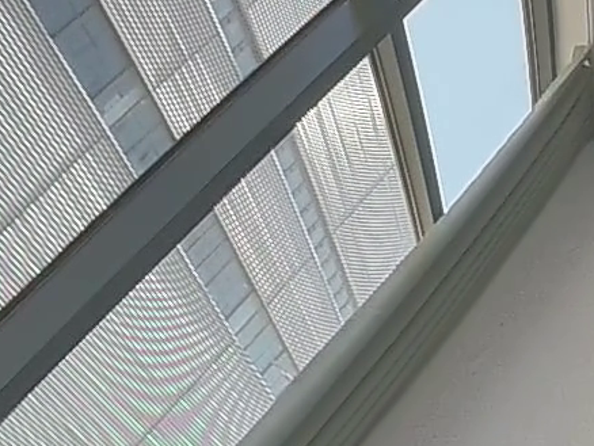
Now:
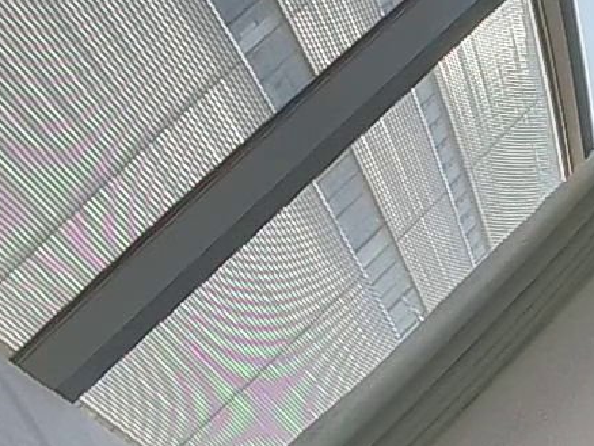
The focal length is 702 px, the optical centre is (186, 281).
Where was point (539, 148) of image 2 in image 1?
[397, 210]
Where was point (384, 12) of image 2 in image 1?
[239, 82]
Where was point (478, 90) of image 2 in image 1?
[338, 154]
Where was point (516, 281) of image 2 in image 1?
[371, 349]
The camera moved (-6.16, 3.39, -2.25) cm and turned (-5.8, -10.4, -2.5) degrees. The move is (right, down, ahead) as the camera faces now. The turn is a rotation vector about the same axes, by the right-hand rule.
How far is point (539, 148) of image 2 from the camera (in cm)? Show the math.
Same point in image 1: (397, 210)
Lens distortion: too large to triangulate
Depth by eye ≈ 198.8 cm
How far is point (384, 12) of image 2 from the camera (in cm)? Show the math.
Same point in image 1: (239, 82)
Lens distortion: too large to triangulate
Depth by eye ≈ 156.0 cm
